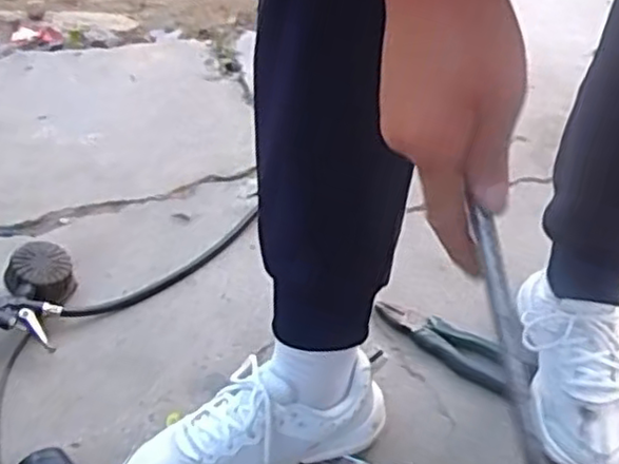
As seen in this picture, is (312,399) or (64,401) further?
(64,401)

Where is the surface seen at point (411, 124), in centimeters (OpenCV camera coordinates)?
(4.9, -5.0, 34.1)

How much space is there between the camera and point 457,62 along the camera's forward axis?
1.082ft

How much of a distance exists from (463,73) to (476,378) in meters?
0.467

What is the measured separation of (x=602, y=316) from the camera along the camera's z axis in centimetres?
69.3

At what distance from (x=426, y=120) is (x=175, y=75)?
1023 millimetres

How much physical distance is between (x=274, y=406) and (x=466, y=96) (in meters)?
0.344

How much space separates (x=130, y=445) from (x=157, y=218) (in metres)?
0.343

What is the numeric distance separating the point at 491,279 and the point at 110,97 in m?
1.028

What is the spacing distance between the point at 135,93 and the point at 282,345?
77.4 centimetres

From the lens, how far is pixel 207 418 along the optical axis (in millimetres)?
605

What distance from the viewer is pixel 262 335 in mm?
779

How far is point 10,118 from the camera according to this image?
3.854 feet

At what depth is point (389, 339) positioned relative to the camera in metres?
0.772

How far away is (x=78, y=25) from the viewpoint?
1522 mm

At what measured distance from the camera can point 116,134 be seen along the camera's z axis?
1.124m

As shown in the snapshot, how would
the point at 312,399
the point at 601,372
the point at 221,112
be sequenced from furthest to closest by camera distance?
1. the point at 221,112
2. the point at 601,372
3. the point at 312,399

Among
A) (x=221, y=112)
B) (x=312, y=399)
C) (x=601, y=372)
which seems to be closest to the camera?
(x=312, y=399)

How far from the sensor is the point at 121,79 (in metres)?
1.302

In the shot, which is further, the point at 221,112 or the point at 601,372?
the point at 221,112

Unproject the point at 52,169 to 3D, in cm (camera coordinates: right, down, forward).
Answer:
(-37.4, -8.7, 104.9)

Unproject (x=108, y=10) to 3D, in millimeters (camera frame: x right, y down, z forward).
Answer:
(-438, -477, 1605)
